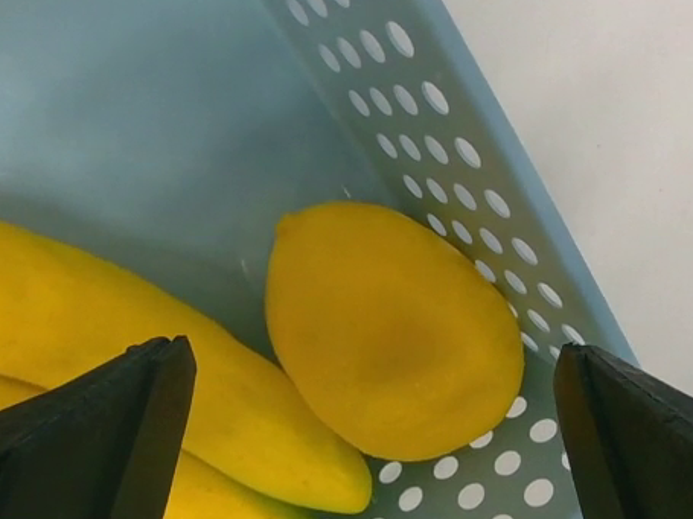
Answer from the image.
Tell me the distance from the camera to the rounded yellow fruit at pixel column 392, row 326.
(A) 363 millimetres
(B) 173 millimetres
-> B
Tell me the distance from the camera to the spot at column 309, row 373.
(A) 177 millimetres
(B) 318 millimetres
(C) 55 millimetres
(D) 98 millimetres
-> A
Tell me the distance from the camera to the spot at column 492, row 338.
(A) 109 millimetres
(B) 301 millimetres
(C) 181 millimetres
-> C
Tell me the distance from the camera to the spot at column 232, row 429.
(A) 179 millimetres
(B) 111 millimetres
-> A
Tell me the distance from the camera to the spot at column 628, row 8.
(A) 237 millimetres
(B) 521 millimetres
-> A
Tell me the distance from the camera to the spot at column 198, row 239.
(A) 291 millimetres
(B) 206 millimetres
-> B
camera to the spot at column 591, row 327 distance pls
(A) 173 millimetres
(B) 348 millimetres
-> A
